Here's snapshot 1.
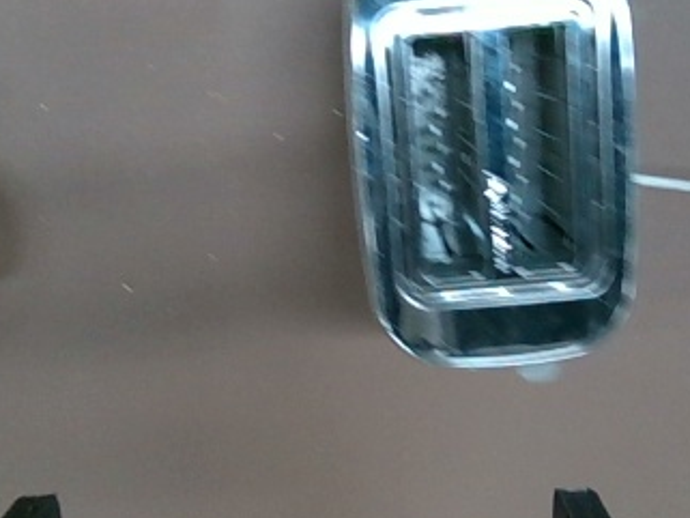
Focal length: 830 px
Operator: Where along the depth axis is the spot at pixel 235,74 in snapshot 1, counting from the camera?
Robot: 0.629 meters.
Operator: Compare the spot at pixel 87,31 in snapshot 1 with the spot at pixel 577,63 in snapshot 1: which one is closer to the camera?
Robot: The spot at pixel 577,63 in snapshot 1.
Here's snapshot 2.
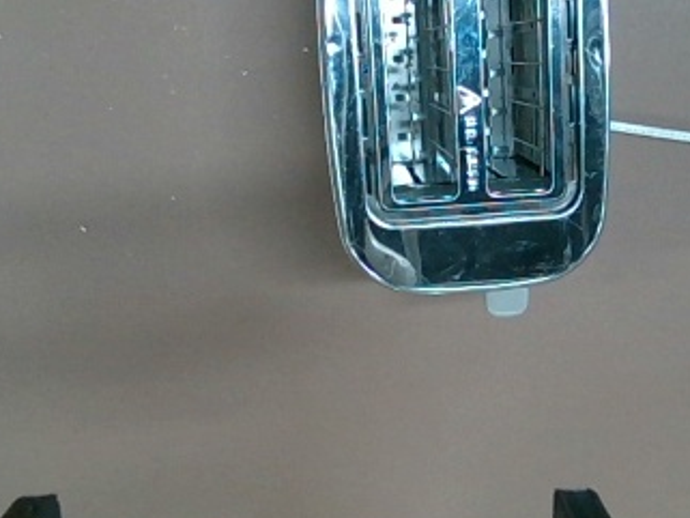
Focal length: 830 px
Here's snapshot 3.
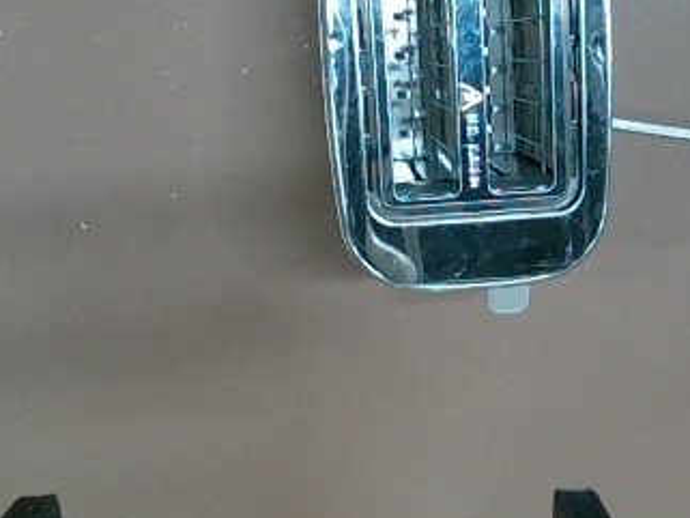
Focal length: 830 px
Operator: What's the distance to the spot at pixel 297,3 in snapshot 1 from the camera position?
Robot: 0.614 meters.
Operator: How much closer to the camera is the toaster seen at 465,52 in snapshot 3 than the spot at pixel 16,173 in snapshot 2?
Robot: 0.199 meters.
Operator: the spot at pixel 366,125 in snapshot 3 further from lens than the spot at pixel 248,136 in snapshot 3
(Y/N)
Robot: N.
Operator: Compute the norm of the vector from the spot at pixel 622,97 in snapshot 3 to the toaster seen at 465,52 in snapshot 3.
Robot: 0.234 meters.
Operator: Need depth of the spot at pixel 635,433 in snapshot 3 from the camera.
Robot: 0.683 meters.
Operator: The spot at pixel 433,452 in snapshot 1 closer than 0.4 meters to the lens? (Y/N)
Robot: N.
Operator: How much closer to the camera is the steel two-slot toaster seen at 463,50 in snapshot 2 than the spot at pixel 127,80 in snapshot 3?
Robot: 0.181 meters.
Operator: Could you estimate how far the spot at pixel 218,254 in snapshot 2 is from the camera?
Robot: 0.649 meters.
